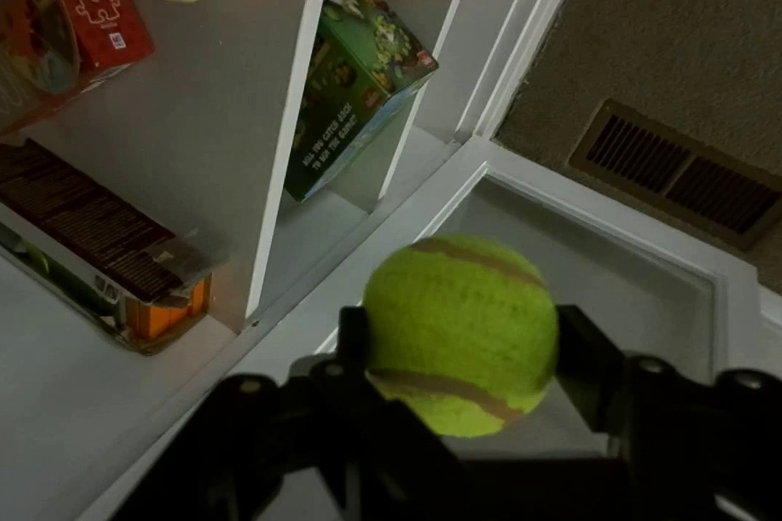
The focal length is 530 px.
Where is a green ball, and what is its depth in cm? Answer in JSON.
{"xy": [457, 329], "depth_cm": 14.1}
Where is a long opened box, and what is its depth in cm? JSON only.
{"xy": [64, 215], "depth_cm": 48.2}
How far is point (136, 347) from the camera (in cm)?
49.6
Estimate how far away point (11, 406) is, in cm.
43.9
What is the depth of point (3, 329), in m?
0.48
